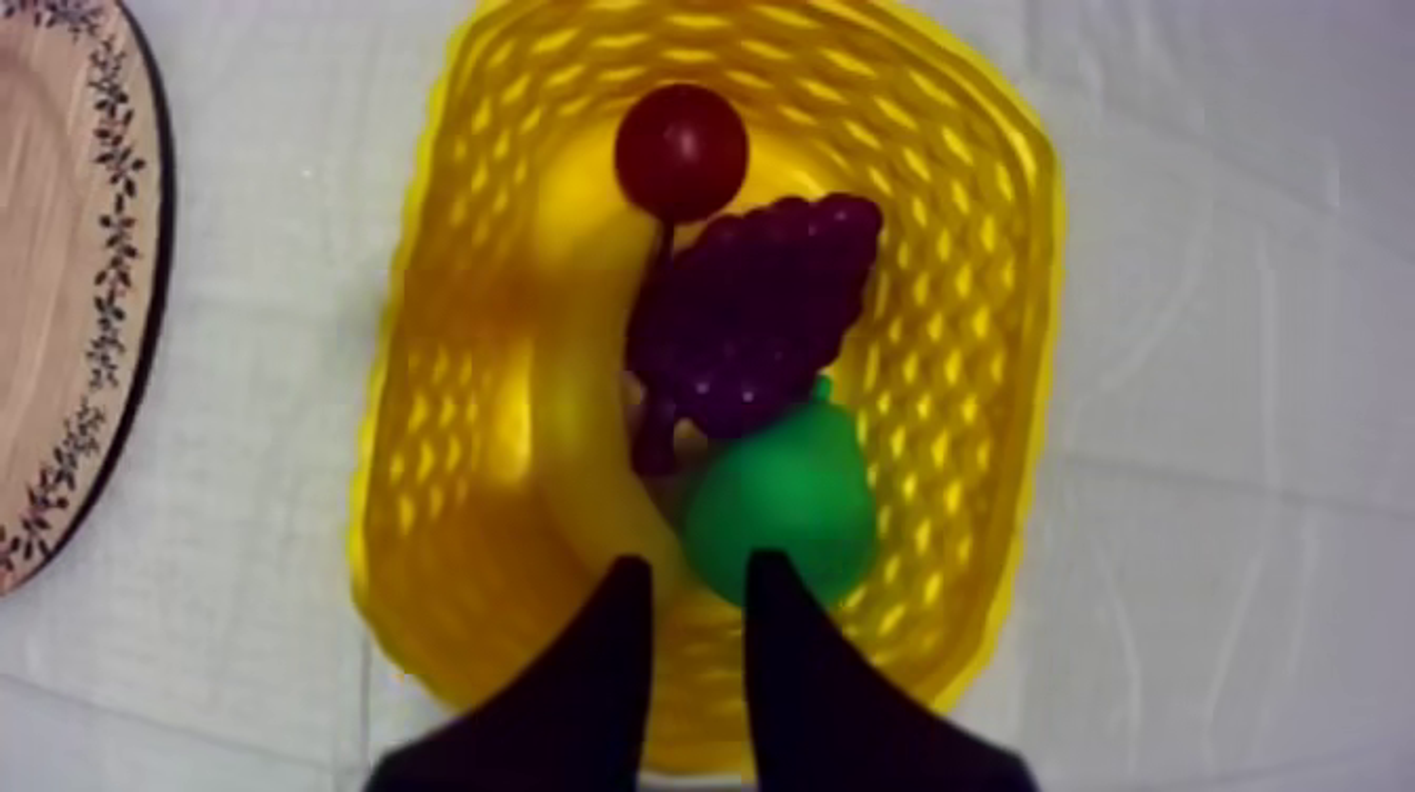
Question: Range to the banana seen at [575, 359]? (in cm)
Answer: 27.1

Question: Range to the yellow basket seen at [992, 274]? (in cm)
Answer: 25.2

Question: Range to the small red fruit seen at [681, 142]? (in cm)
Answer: 26.2

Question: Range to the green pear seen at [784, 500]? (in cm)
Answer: 25.6

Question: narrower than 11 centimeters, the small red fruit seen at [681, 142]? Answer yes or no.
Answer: yes

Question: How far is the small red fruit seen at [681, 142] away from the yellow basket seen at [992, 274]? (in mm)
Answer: 110

